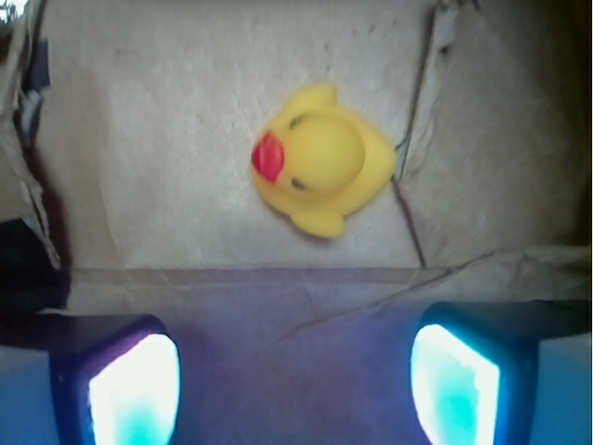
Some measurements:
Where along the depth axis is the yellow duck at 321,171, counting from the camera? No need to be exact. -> 62 mm
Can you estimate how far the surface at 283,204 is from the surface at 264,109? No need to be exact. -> 27 mm
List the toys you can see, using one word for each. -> Duck
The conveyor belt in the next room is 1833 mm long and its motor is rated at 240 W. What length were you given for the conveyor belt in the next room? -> The conveyor belt is 1833 mm long.
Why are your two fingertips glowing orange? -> They're glowing cyan, not orange.
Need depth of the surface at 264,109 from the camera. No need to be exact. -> 80 mm
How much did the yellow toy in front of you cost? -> I can't tell what the toy cost from a photo.
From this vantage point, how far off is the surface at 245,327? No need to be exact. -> 84 mm
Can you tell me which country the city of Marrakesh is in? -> It's in Morocco.
